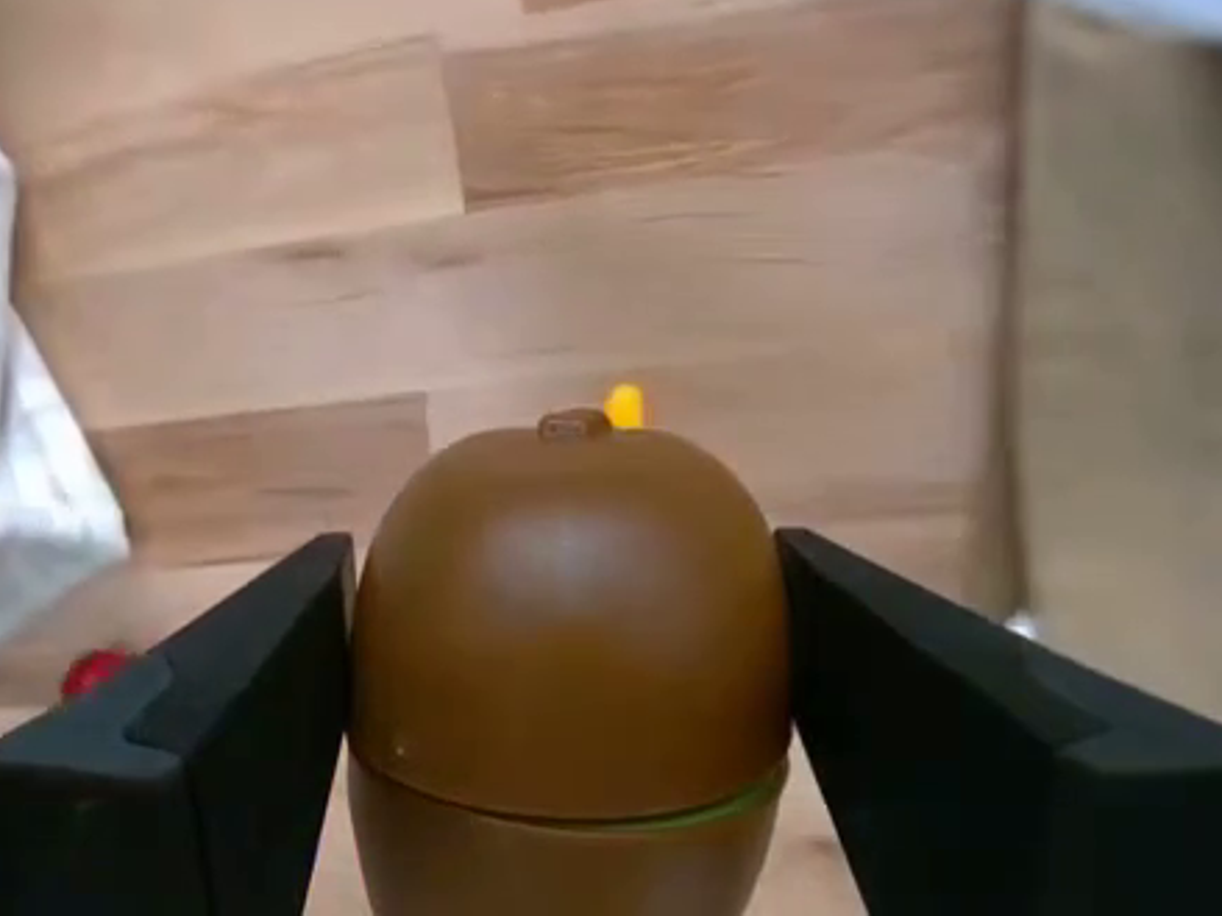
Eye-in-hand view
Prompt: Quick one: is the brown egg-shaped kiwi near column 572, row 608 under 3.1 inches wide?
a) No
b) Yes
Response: b

